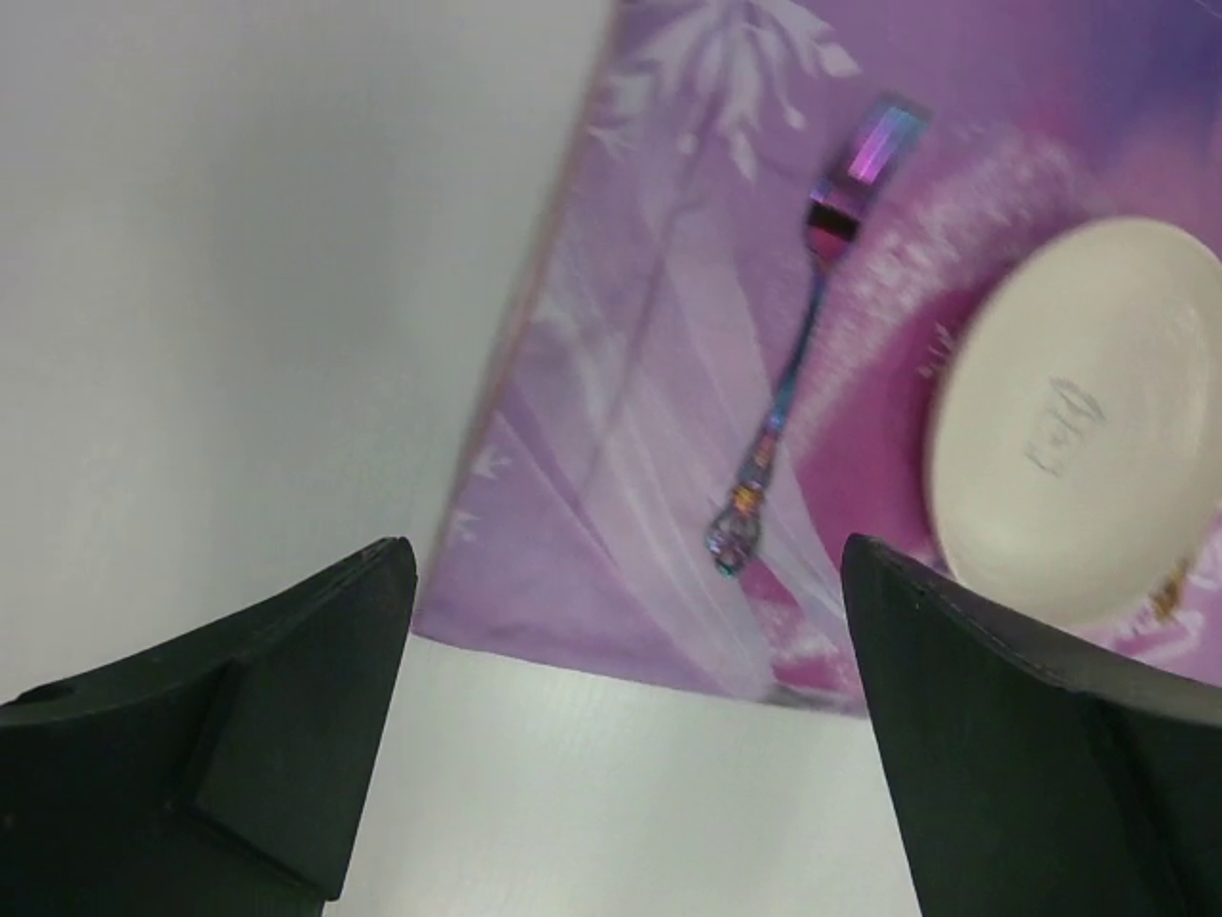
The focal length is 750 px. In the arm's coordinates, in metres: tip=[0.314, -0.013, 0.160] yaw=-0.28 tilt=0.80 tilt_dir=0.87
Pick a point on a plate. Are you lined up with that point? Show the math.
Plate: at (1075, 478)
Spot straight below the gripper: (486, 457)
Gap right in the picture: about 0.296 m
Gap up in the picture: about -0.028 m
Picture right, in the arm's axes = (cos(yaw), sin(yaw)) = (cos(-0.28), sin(-0.28)) = (0.961, -0.276)
Picture up, in the arm's axes = (-sin(yaw), cos(yaw)) = (0.276, 0.961)
Move = gap right * picture right + gap up * picture up = 0.296 * (0.961, -0.276) + (-0.028) * (0.276, 0.961) = (0.277, -0.109) m
New position = tip + move = (0.314, -0.013) + (0.277, -0.109) = (0.591, -0.122) m
Length of the move = sqrt(0.277^2 + (-0.109)^2) = 0.298 m
Lined up (within 0.02 m)? 0.298 >= 0.02, so no
